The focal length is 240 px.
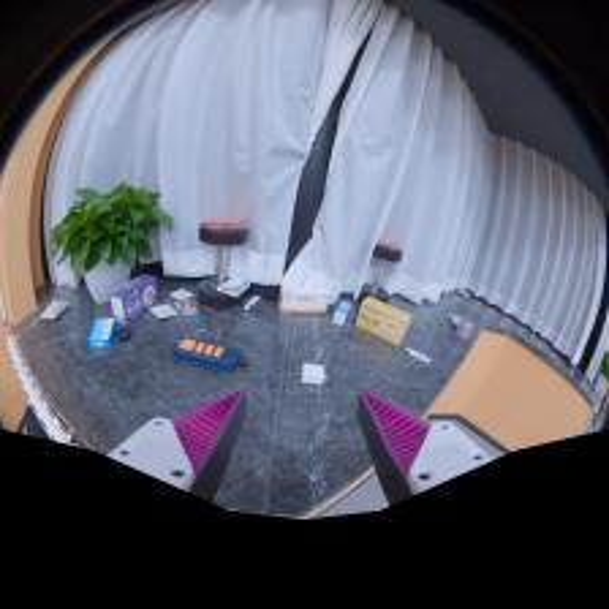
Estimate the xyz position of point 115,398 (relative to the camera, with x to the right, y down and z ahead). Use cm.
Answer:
(-39.1, 19.6, 33.7)

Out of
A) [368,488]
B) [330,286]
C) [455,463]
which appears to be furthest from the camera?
[368,488]

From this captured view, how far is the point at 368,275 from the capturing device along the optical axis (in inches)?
41.57

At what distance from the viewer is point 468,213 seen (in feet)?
4.101

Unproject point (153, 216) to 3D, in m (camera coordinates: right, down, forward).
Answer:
(-0.482, -0.279, 0.607)

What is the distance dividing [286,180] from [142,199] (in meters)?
0.468

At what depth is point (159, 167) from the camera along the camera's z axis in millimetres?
539

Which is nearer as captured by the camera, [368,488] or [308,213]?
[308,213]

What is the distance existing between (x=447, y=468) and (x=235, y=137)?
2.555ft

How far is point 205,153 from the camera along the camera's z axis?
1.913 feet

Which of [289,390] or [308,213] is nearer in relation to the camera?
[289,390]

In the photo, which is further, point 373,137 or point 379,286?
point 379,286

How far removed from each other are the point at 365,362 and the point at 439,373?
258 mm

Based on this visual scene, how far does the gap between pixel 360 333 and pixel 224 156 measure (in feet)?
2.391

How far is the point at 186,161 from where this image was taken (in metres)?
0.578

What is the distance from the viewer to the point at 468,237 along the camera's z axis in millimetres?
1365

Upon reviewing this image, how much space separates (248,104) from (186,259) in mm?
587

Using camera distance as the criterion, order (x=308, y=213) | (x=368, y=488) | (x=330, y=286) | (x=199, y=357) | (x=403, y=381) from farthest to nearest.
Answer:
(x=368, y=488) > (x=330, y=286) > (x=308, y=213) > (x=403, y=381) > (x=199, y=357)

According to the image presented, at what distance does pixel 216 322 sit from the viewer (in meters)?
0.688

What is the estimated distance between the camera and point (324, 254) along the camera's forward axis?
831 mm

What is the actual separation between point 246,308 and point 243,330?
0.415ft

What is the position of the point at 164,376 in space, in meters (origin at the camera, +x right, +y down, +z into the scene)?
(-0.313, 0.162, 0.445)

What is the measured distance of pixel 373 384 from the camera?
0.570m
